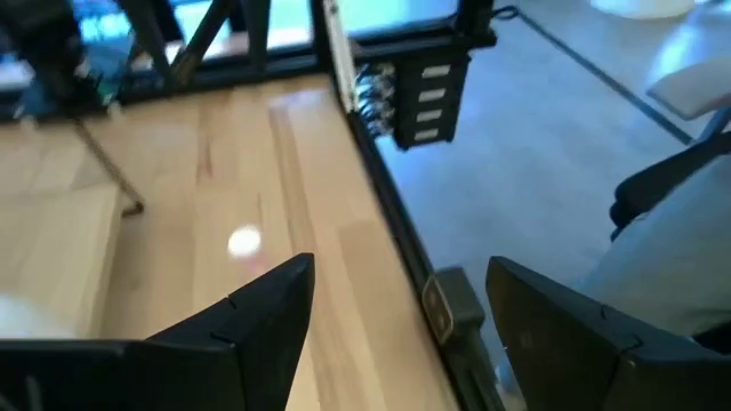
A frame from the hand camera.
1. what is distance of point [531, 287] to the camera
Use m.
Estimated at 0.082 m.
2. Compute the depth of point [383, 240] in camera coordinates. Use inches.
Close to 14.6 in.
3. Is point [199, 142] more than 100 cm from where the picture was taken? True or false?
False
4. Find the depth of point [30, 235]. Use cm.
Its depth is about 32.6 cm.
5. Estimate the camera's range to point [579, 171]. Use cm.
Around 153.9 cm.
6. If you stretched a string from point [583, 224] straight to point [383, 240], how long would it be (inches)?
I'd say 49.7 in.
